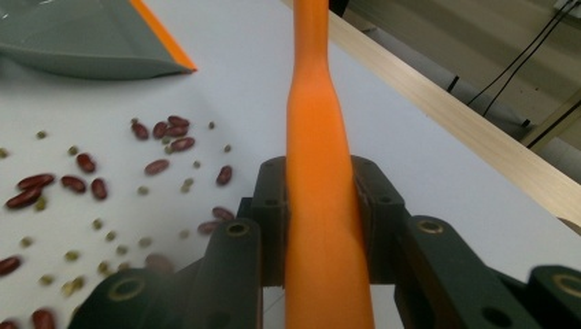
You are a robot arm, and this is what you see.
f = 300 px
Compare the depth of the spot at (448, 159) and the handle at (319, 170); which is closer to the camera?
the handle at (319, 170)
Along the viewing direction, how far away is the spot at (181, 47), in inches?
11.3 inches
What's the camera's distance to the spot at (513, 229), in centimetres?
21.1 centimetres
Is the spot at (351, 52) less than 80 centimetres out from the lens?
yes
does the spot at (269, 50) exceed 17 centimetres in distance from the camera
yes
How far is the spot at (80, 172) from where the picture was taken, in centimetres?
18.0 centimetres
